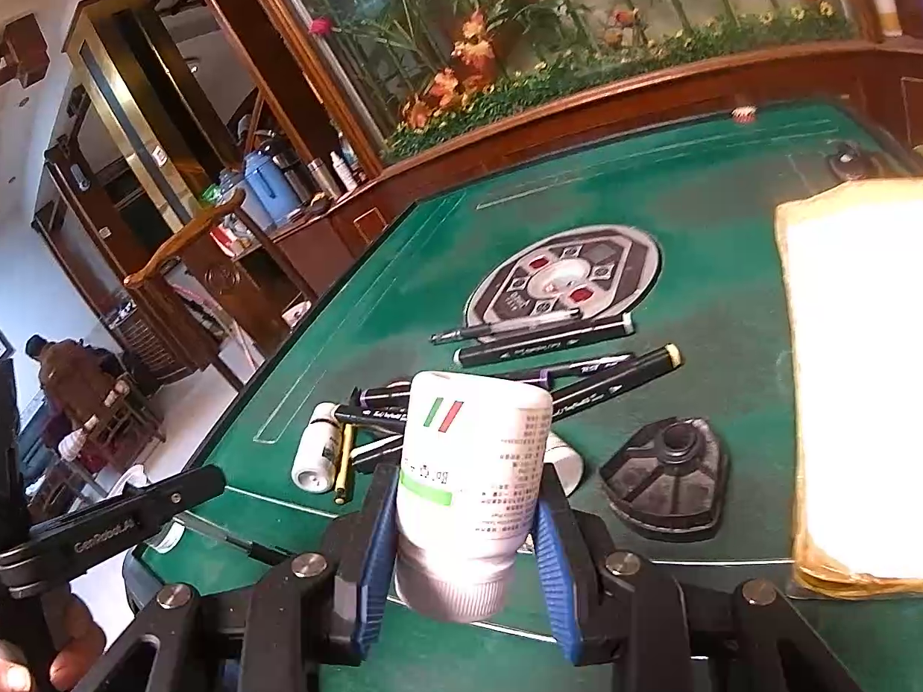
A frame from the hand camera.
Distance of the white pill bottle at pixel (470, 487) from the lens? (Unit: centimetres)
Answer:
roughly 9.7 centimetres
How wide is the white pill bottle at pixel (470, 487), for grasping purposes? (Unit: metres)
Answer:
roughly 0.033 metres
